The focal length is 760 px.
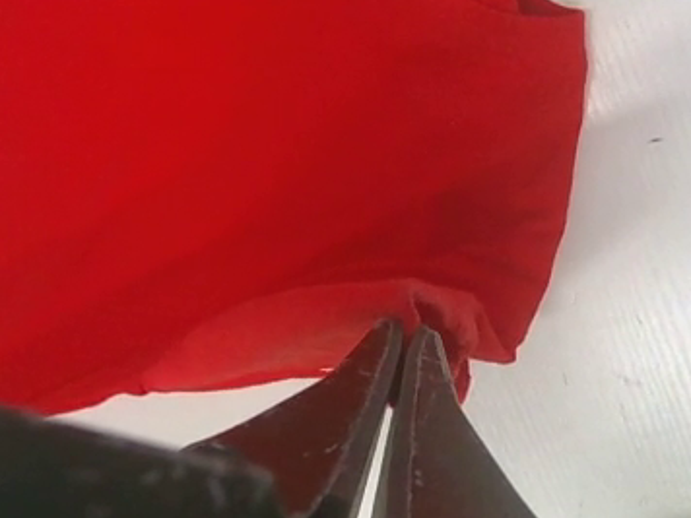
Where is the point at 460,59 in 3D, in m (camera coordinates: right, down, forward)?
(0.055, -0.095, 0.353)

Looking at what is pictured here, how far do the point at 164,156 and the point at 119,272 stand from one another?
3.11 inches

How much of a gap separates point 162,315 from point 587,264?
24.7 cm

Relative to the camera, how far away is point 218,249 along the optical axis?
1.415 ft

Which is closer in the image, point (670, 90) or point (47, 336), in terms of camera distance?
point (670, 90)

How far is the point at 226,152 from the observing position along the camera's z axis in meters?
0.412

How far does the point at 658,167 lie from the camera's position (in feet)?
1.122

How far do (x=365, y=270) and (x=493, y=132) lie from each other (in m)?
0.101

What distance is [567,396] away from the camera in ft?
1.277

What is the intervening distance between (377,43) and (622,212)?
5.69 inches

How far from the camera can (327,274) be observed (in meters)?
0.412

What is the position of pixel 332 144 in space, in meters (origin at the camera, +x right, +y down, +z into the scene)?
(-0.007, -0.059, 0.389)

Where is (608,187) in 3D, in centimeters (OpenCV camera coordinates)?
(12.6, -3.4, 35.2)

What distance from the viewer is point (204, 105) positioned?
40.8 cm

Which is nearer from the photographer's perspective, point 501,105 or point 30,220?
point 501,105

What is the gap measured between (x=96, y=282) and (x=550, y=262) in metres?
0.268

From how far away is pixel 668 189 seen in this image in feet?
1.127

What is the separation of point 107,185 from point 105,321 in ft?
0.283

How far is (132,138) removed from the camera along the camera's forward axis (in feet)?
1.406

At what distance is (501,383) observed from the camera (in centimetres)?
39.9
